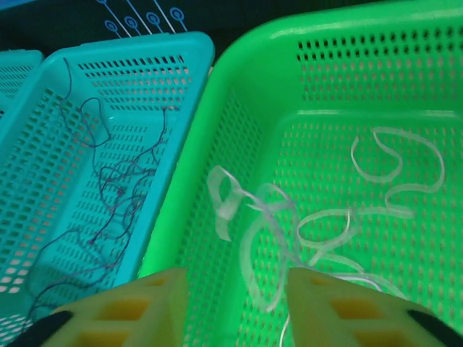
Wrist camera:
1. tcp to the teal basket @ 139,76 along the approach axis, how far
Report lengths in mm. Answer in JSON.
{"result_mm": 286}
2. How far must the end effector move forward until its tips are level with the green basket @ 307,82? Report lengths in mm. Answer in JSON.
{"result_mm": 225}
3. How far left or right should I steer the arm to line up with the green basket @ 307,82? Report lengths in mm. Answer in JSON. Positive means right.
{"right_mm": 72}
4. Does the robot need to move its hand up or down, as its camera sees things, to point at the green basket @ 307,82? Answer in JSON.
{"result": "up"}
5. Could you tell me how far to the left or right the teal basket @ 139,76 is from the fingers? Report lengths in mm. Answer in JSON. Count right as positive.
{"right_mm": -114}
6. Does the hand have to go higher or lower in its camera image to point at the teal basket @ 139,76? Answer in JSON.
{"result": "up"}
